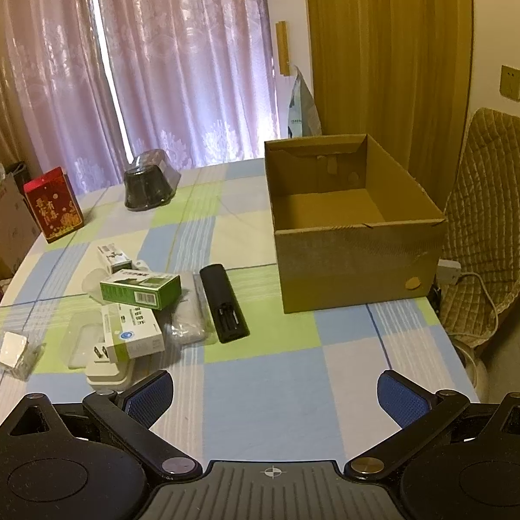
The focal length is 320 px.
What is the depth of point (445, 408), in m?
0.079
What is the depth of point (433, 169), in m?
0.902
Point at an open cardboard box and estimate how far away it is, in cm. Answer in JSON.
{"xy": [355, 230], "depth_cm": 34.2}
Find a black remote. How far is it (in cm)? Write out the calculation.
Position in the image: (223, 303)
Opposite edges: (209, 307), (236, 298)
Apparent size = sqrt((236 - 209)^2 + (307 - 298)^2) = 28 px
True size ≈ 4.0 cm
Depth = focal length * true size / apparent size = 320 * 4.0 / 28 = 45.7 cm
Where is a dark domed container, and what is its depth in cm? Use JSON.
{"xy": [148, 185], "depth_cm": 66.8}
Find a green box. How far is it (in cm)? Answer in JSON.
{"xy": [139, 289], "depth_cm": 41.0}
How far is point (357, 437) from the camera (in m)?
0.302
